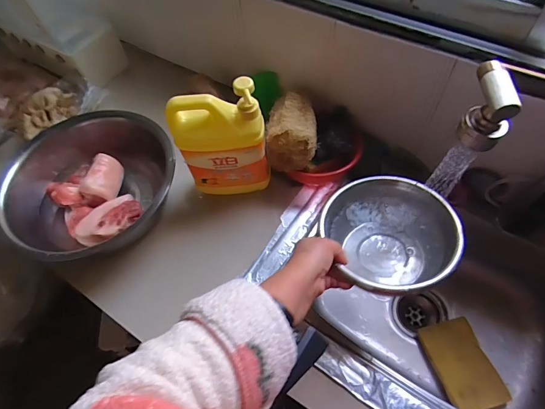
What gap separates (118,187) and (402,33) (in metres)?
0.574

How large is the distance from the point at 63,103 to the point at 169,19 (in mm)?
321

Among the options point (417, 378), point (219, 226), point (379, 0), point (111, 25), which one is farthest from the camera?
point (111, 25)

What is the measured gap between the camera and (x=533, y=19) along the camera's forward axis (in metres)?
0.466

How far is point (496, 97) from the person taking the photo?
35.1cm

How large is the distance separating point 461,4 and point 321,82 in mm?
280

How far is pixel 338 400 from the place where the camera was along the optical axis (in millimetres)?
504

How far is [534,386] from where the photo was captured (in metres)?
0.608

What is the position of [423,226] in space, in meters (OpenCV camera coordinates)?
(0.229, 0.033, 0.519)

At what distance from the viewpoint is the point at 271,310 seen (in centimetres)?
34.0

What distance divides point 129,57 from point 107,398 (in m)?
0.898

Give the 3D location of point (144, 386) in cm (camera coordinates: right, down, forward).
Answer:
(-9.2, 13.1, 25.5)

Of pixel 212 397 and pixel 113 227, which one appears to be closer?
pixel 212 397

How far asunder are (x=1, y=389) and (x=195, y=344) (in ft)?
5.868

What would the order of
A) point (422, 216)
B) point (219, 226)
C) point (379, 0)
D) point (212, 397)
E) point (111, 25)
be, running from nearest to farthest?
1. point (212, 397)
2. point (422, 216)
3. point (379, 0)
4. point (219, 226)
5. point (111, 25)

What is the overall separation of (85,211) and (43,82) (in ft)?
1.418

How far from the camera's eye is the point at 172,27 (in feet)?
2.859

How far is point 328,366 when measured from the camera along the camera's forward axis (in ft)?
1.717

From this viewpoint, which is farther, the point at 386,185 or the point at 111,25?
the point at 111,25

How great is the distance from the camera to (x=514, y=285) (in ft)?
2.182

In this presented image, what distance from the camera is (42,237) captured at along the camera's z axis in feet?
2.197

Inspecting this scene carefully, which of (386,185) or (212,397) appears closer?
(212,397)

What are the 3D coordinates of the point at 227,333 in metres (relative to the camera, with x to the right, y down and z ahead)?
(-0.040, 0.114, 0.309)
